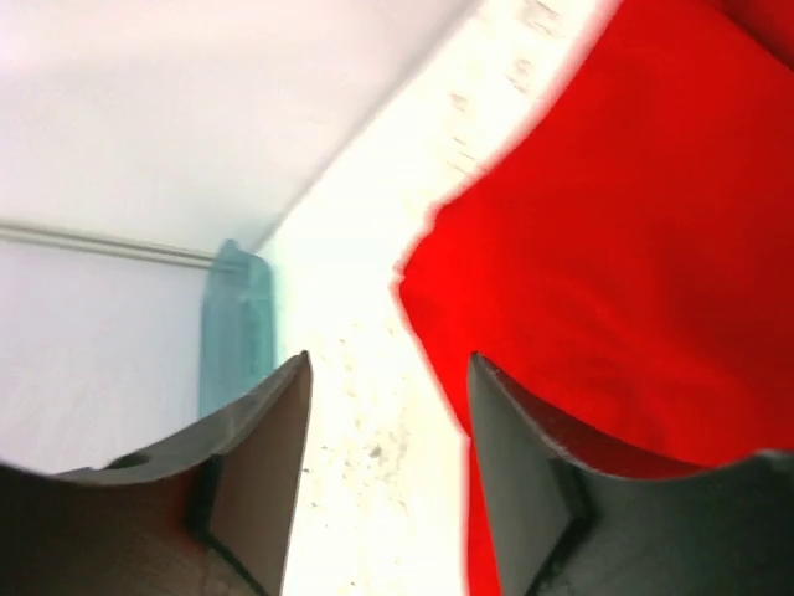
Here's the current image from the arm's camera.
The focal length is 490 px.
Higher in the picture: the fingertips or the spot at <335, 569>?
the fingertips
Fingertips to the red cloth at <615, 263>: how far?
9.1 centimetres
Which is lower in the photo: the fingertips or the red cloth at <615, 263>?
the fingertips
